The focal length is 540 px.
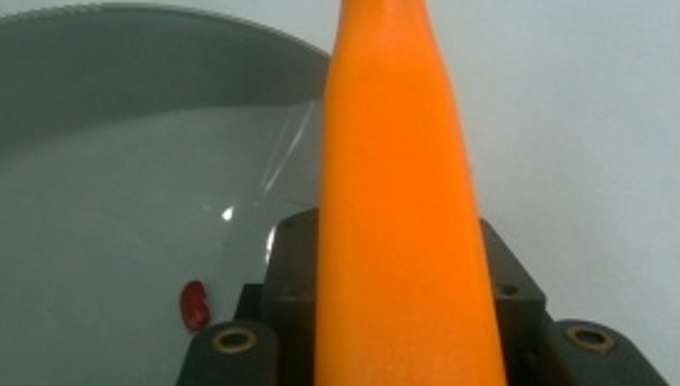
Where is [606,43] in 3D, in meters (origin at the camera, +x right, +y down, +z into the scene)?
(0.089, -0.050, 0.184)

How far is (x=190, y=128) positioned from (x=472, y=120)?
0.091 m

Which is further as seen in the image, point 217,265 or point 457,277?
point 217,265

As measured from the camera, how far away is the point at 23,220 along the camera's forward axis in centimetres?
16.6

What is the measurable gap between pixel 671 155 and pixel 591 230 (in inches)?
1.42

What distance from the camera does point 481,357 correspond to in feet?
0.228

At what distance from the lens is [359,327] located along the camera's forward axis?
0.072m

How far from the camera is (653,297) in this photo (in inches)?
5.30

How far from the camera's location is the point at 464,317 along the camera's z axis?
0.072 meters

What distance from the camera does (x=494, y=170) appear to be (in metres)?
0.160

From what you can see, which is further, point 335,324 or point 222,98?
point 222,98

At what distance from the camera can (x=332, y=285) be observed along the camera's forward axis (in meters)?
0.077

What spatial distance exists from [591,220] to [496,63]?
0.064 metres

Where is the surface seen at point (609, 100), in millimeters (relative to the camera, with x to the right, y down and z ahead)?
(83, -28, 171)

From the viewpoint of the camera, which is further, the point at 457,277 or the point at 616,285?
the point at 616,285

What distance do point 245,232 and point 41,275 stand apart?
0.061 meters

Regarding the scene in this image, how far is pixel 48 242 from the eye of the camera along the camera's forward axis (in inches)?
6.35

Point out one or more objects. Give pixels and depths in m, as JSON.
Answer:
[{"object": "orange brush handle", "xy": [402, 300], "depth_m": 0.073}]
